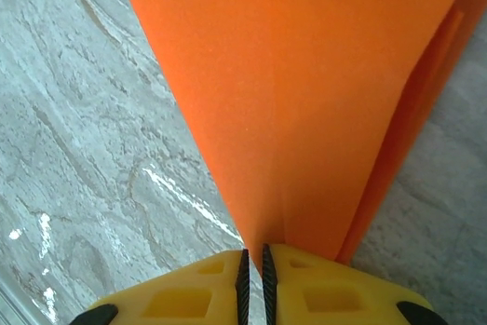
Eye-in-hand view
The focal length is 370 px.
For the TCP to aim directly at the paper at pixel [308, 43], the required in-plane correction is 0.9 centimeters right and 5.7 centimeters up.
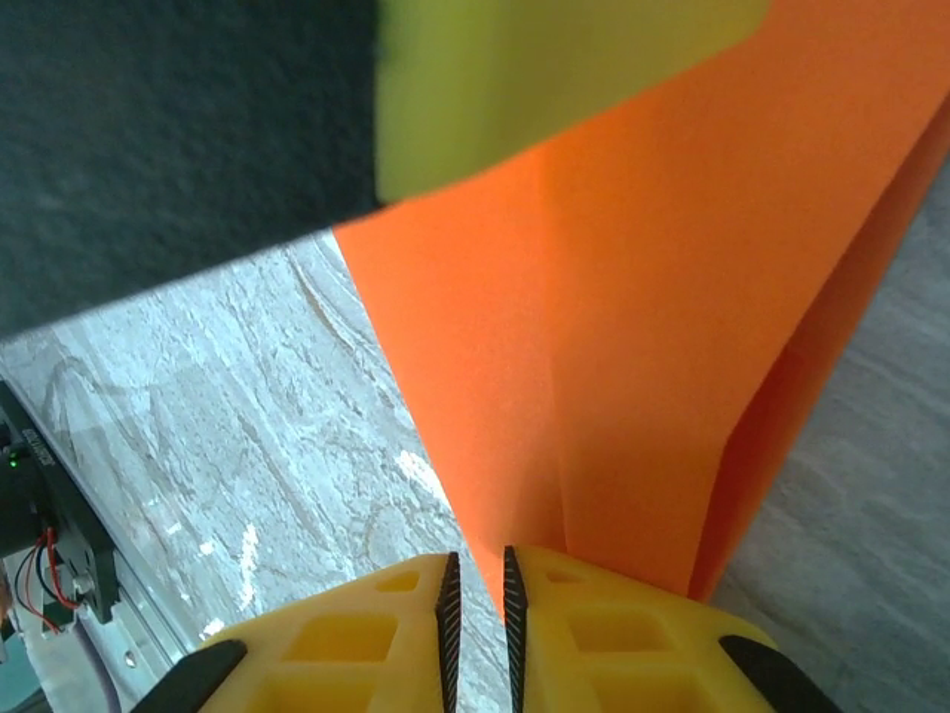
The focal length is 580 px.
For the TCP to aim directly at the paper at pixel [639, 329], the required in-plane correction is 2.0 centimeters right and 4.3 centimeters up.
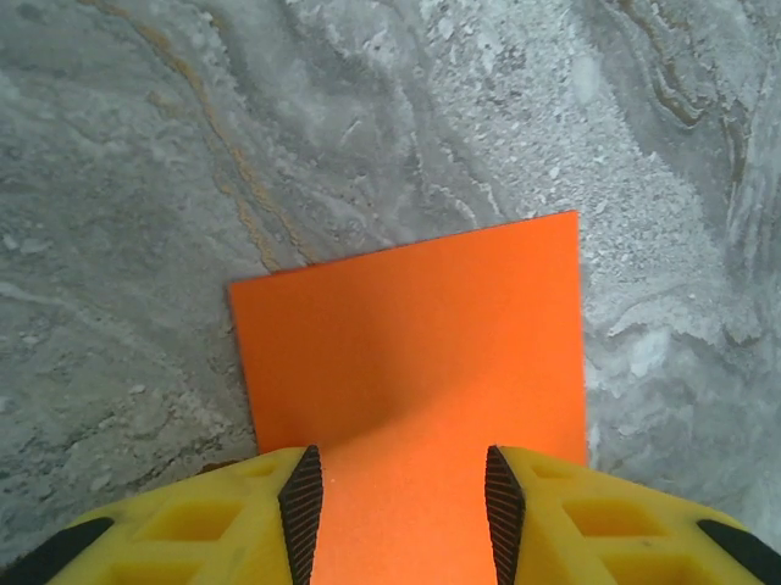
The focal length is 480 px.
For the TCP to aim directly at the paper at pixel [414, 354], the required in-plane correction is 0.2 centimeters right and 1.4 centimeters up.
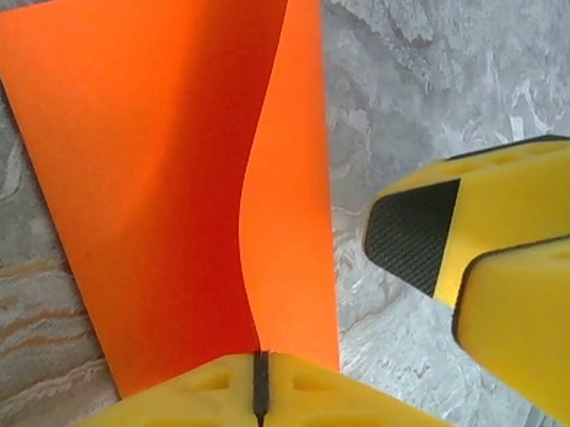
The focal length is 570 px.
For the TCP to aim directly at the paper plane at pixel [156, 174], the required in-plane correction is 1.8 centimeters left and 2.9 centimeters up.
